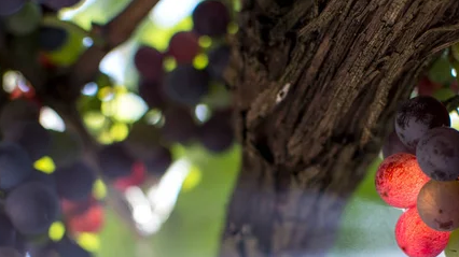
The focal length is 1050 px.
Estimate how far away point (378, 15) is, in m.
0.246
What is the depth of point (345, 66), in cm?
26.2
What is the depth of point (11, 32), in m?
0.334
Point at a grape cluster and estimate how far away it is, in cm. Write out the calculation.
Position in the image: (192, 81)
Edge pixels: (190, 143), (198, 3)
Size in pixels = √((198 - 190)² + (143 - 3)²) = 140 px
Physical size ≈ 5.0 cm
Distance = focal length · physical size / size in pixels = 1050 · 5.0 / 140 = 37.5 cm
